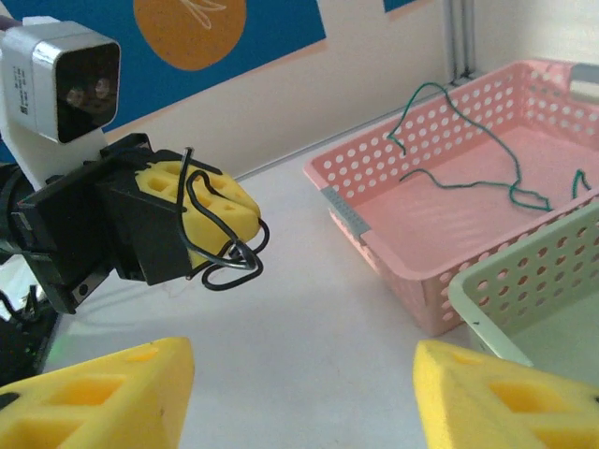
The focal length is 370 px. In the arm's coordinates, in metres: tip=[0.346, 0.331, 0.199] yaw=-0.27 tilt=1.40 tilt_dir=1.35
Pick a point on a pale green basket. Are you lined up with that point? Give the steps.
Pale green basket: pixel (527, 301)
Where the gripper would land if it went straight down: below the image
Error right in the image: about 0.116 m
Error up in the image: about 0.112 m
Image right, in the arm's axes = (cos(yaw), sin(yaw)) = (cos(-0.27), sin(-0.27)) = (0.964, -0.267)
Image up, in the arm's axes = (-sin(yaw), cos(yaw)) = (0.267, 0.964)
Move = error right * image right + error up * image up = 0.116 * (0.964, -0.267) + 0.112 * (0.267, 0.964) = (0.142, 0.077) m
New position = tip + move = (0.346, 0.331) + (0.142, 0.077) = (0.488, 0.408) m
Distance to move = sqrt(0.142^2 + 0.077^2) = 0.162 m
Lined up (within 0.02 m)? 0.162 >= 0.02, so no
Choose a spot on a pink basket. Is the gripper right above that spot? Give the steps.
Pink basket: pixel (421, 233)
Where the gripper would land if it went straight down: below the image
Error right in the image: about 0.074 m
Error up in the image: about 0.234 m
Image right, in the arm's axes = (cos(yaw), sin(yaw)) = (cos(-0.27), sin(-0.27)) = (0.964, -0.267)
Image up, in the arm's axes = (-sin(yaw), cos(yaw)) = (0.267, 0.964)
Move = error right * image right + error up * image up = 0.074 * (0.964, -0.267) + 0.234 * (0.267, 0.964) = (0.134, 0.206) m
New position = tip + move = (0.346, 0.331) + (0.134, 0.206) = (0.480, 0.537) m
Distance to move = sqrt(0.134^2 + 0.206^2) = 0.246 m
Lined up (within 0.02 m)? 0.246 >= 0.02, so no
